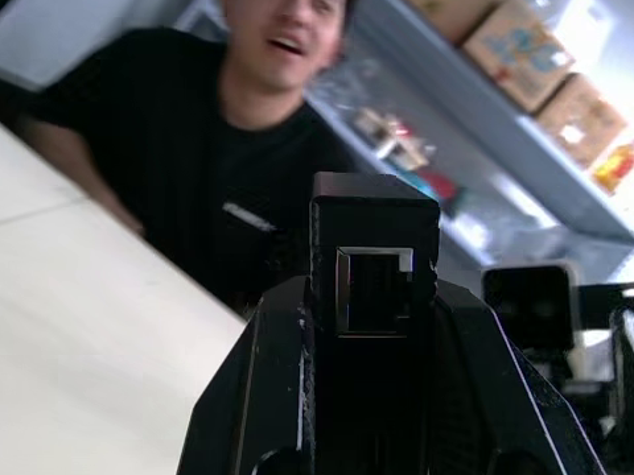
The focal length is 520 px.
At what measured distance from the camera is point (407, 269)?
3.33 inches

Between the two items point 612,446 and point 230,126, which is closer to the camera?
point 612,446

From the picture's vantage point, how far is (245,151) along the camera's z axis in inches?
32.85

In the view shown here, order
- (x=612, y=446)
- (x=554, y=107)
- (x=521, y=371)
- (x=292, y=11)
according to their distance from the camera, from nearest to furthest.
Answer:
(x=521, y=371) → (x=612, y=446) → (x=292, y=11) → (x=554, y=107)

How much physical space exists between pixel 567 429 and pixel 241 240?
80.5 centimetres

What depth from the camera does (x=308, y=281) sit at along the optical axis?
99mm

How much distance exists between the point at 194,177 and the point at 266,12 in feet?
0.877

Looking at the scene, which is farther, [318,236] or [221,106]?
[221,106]

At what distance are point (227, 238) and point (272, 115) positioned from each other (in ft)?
0.684

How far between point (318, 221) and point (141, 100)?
802mm

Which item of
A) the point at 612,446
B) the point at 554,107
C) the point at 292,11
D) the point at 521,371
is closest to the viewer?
the point at 521,371

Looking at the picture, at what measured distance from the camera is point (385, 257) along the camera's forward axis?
85mm

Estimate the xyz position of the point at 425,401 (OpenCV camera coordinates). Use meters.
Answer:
(0.018, 0.027, 0.085)

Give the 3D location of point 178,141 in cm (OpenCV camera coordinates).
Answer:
(-21.5, -14.9, 81.6)

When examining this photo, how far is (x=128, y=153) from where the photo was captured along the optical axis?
2.673 feet

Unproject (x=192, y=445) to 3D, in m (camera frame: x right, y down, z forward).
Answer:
(-0.015, 0.025, 0.061)

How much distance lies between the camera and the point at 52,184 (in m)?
0.691

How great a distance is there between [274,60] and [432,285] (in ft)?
2.443

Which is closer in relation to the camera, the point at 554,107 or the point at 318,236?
the point at 318,236

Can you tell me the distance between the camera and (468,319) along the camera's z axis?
0.080m

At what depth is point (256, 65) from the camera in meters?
0.783

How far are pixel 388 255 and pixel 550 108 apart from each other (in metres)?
1.650

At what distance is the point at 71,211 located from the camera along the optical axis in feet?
2.158
